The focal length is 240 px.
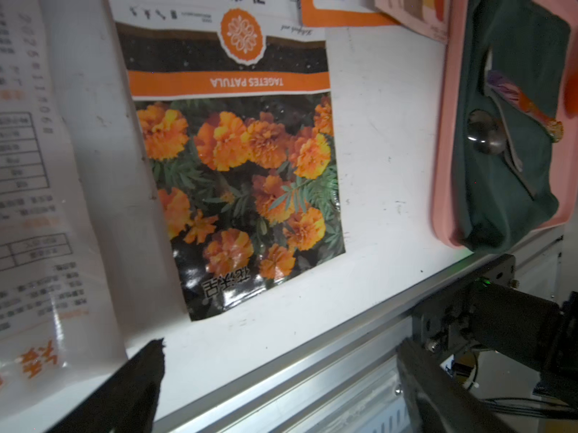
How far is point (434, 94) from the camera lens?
0.214m

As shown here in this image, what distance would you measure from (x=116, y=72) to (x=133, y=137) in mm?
26

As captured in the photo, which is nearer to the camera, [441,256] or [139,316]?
[139,316]

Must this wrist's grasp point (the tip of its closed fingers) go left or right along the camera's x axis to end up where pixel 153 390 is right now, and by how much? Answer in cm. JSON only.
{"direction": "left", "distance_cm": 4.5}

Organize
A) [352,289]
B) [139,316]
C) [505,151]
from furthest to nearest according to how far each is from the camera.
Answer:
[505,151], [352,289], [139,316]

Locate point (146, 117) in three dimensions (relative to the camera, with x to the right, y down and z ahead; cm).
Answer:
(-6.4, -4.2, 10.6)

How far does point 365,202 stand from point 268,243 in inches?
3.42

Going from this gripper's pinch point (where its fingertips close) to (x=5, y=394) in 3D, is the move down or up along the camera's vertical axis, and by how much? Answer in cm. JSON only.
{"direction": "down", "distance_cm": 2.0}

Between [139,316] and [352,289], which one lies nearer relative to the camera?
[139,316]

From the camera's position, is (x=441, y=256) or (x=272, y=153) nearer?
(x=272, y=153)

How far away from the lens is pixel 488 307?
0.254m

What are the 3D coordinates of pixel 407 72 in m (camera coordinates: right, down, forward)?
(0.092, -0.106, 0.192)

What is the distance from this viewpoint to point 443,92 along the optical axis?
0.219 metres

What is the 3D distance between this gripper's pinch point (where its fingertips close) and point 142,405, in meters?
0.050

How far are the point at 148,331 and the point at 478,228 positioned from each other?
29.0 centimetres

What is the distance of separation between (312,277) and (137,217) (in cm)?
11.4

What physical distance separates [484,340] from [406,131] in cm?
21.7

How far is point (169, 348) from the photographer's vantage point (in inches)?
5.12

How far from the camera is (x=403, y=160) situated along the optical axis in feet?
0.671

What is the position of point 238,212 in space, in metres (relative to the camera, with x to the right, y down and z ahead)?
(-0.028, -0.002, 0.136)

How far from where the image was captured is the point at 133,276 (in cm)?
11.6

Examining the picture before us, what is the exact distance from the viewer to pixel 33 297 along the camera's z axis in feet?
0.319

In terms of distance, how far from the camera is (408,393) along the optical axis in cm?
9.1

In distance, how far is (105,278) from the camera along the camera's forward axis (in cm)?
10.9

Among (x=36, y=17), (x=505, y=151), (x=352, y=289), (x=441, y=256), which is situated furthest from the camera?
(x=505, y=151)

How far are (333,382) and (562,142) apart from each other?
1.489ft

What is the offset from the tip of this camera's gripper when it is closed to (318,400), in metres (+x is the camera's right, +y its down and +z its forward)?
(0.026, 0.085, 0.096)
